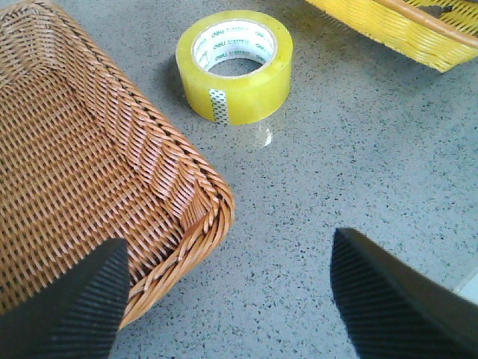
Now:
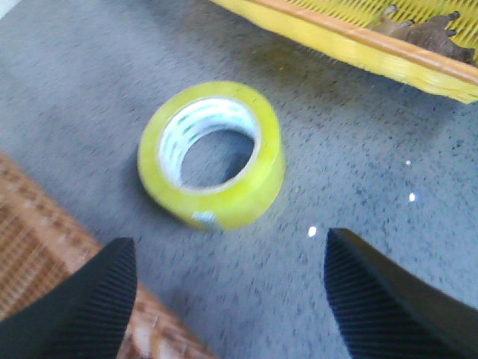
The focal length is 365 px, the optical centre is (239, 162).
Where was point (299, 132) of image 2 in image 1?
[306, 72]
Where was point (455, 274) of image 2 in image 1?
[400, 184]
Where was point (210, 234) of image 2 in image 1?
[215, 124]
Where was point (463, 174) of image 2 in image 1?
[425, 122]
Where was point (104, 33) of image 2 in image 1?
out of view
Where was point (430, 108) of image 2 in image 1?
[413, 76]
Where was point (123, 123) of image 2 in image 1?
[165, 37]
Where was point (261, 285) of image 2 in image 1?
[247, 166]
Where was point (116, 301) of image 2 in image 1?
on the gripper
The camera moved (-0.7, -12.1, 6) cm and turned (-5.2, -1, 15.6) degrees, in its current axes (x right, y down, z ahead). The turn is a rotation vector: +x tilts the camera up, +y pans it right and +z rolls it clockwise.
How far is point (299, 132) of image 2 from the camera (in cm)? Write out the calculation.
Same point in image 1: (306, 72)
Lens distortion: small
Without the rotation = (306, 72) rotated by (5.2, 1, -15.6) degrees = (282, 20)
Disparity in y = 20 − 132 = -112 px
Pixels from centre = 20 − 162 = -142 px
Depth = (focal length × move down − pixels from centre × move ahead) / disparity = (365 × (-12.1) − (-142) × 6) / (-112) = (-4416.5 − (-852)) / (-112) = -3564.5 / (-112) = 31.8 cm
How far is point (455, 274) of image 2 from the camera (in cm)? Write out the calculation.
Same point in image 1: (400, 184)
Lens distortion: small
Without the rotation = (400, 184) rotated by (5.2, 1, -15.6) degrees = (404, 106)
Disparity in y = 106 − 274 = -168 px
Pixels from centre = 106 − 162 = -56 px
Depth = (focal length × move down − pixels from centre × move ahead) / disparity = (365 × (-12.1) − (-56) × 6) / (-168) = (-4416.5 − (-336)) / (-168) = -4080.5 / (-168) = 24.3 cm
